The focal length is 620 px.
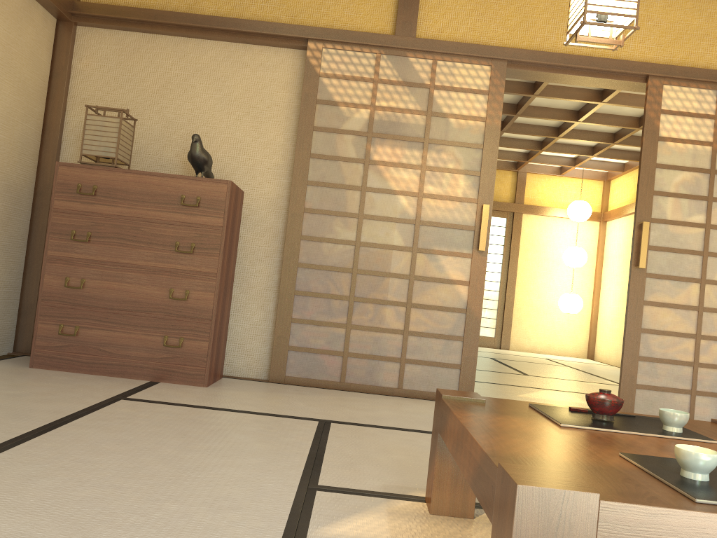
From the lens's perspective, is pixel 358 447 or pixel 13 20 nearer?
pixel 358 447

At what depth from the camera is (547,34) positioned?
421 cm

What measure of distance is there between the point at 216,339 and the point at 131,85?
189 cm

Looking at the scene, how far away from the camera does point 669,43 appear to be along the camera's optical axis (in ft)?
13.8

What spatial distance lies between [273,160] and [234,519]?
292 cm

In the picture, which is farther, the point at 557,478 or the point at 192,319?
the point at 192,319

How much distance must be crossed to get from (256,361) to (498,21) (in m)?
2.81

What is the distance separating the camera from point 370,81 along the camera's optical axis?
4087 millimetres

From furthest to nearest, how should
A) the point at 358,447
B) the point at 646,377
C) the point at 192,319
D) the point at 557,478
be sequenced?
the point at 646,377
the point at 192,319
the point at 358,447
the point at 557,478

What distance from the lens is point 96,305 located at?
11.6ft

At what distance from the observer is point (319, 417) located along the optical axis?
3044 millimetres

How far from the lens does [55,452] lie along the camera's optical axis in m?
2.02

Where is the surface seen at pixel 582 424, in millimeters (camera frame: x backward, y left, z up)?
(-1595, -577, -400)

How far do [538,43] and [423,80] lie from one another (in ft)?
2.77

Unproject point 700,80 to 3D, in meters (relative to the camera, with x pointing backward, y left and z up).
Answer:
(-4.06, -2.24, 1.23)

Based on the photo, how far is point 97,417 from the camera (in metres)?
2.54

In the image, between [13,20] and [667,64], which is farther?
[667,64]

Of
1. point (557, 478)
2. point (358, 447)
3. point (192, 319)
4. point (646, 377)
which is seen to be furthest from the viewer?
point (646, 377)

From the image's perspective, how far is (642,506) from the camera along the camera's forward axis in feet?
3.16

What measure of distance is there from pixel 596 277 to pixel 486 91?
265 inches

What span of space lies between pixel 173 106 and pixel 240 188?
2.82 feet

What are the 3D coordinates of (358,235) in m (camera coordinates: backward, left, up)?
(-4.04, 0.00, 0.22)

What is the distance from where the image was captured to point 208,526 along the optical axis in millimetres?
1553
